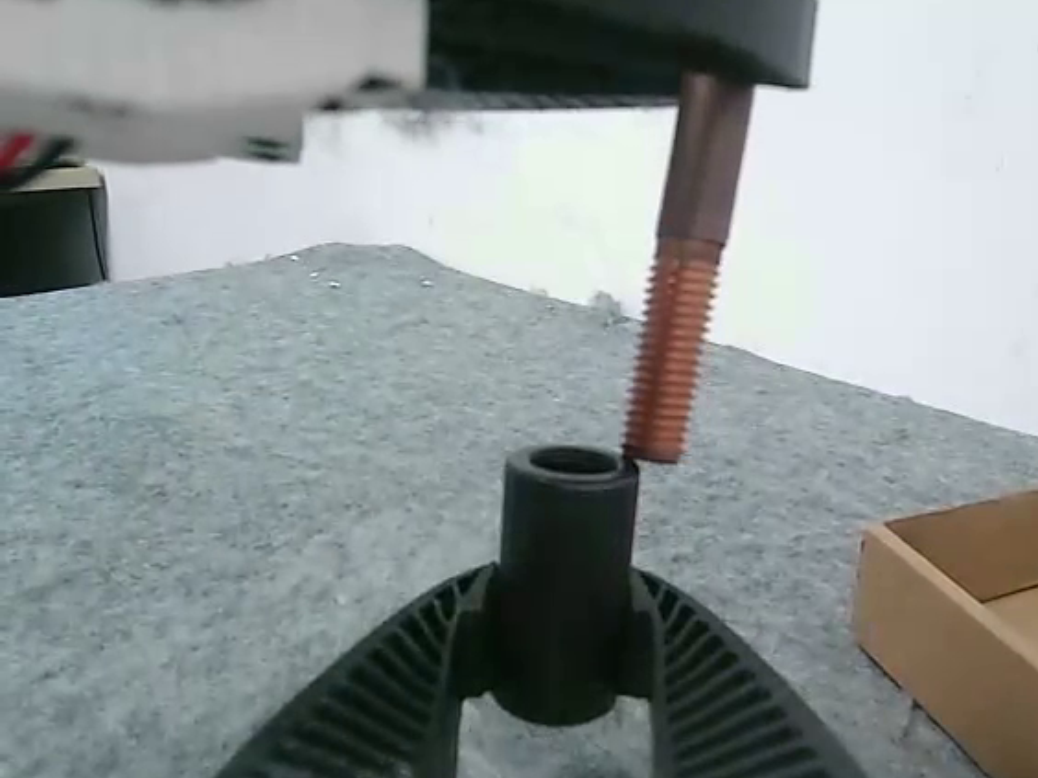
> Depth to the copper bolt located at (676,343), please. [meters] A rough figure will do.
0.11 meters
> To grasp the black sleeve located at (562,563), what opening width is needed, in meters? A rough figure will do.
0.02 meters
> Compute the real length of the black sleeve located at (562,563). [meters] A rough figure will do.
0.04 meters
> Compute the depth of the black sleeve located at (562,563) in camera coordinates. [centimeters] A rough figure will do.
11 centimeters
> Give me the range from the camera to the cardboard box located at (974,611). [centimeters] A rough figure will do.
19 centimeters
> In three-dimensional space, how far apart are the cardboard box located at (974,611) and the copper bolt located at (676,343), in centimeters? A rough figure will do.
13 centimeters
